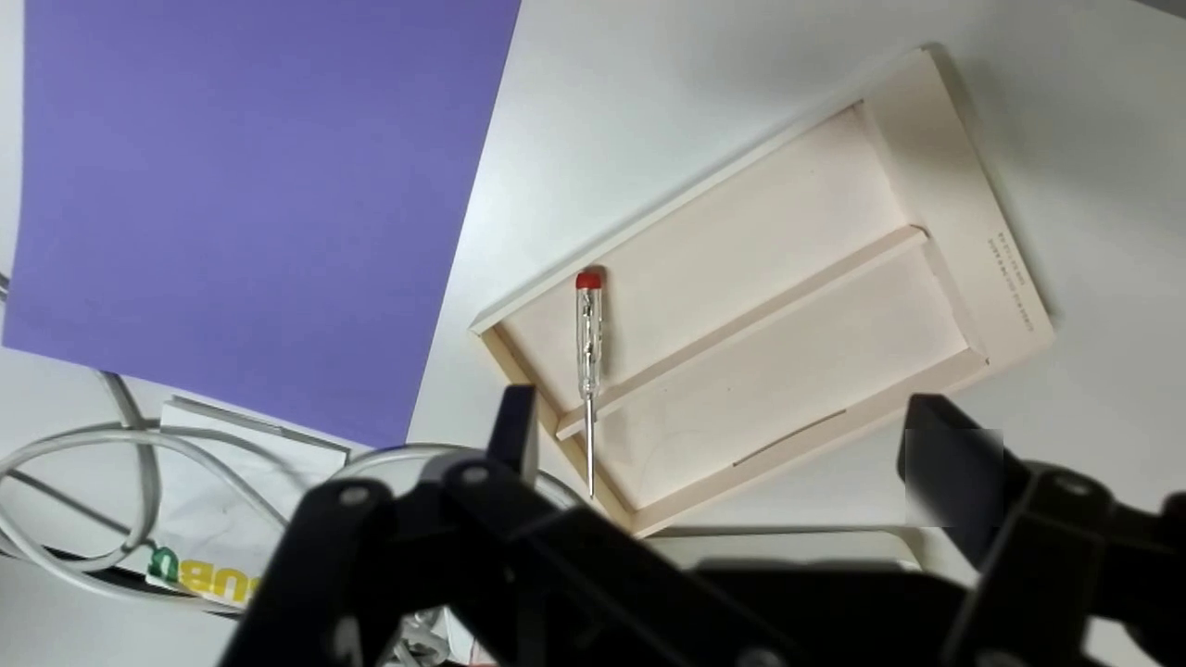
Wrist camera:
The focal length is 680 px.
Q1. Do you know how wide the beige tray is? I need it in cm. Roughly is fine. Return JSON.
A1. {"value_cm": 19}

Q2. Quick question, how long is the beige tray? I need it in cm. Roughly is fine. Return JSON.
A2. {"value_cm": 29}

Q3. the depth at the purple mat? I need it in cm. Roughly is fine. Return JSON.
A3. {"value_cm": 41}

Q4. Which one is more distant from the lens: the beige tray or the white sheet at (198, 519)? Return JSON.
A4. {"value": "white sheet"}

